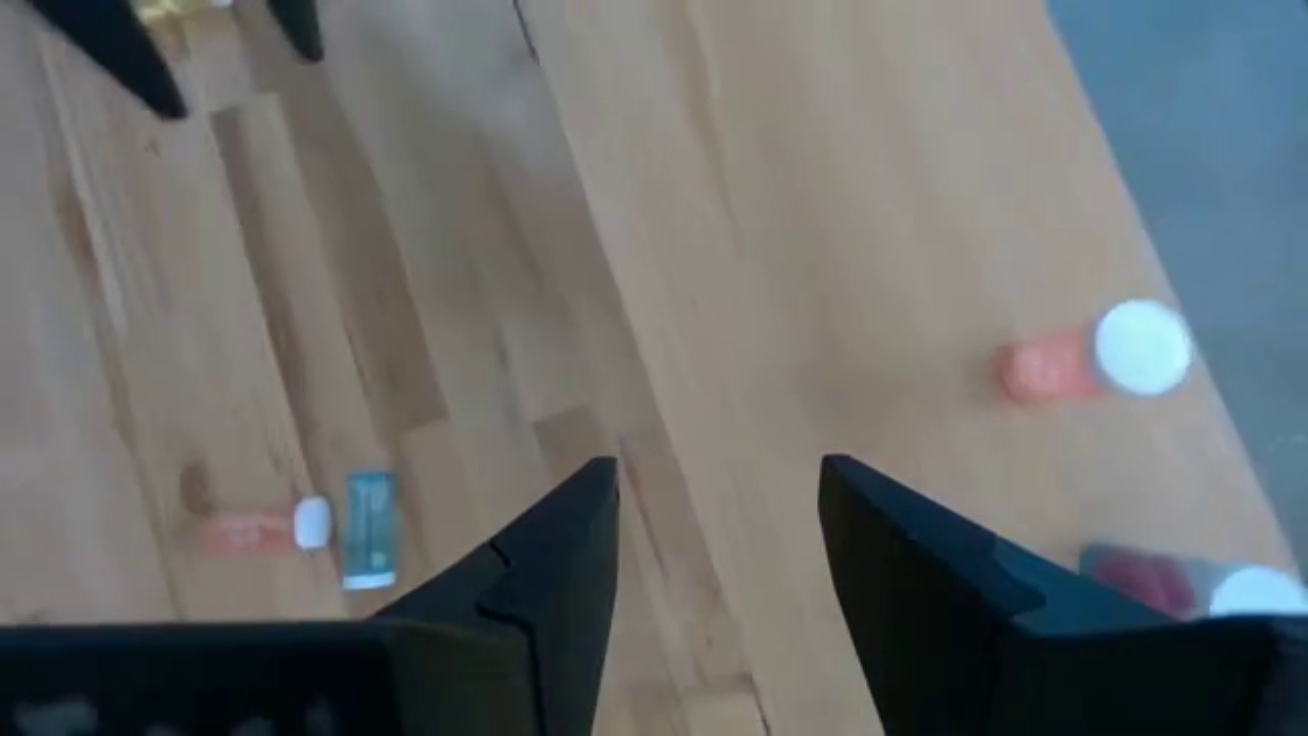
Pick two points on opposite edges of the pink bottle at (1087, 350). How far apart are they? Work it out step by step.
Physical span ≈ 6.5 cm
Endpoints: (995, 356), (1191, 345)
Apparent span = √((1191 - 995)² + (356 - 345)²) = 196 px
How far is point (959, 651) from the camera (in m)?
0.066
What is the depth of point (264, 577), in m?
0.376
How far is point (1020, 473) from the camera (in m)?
0.237
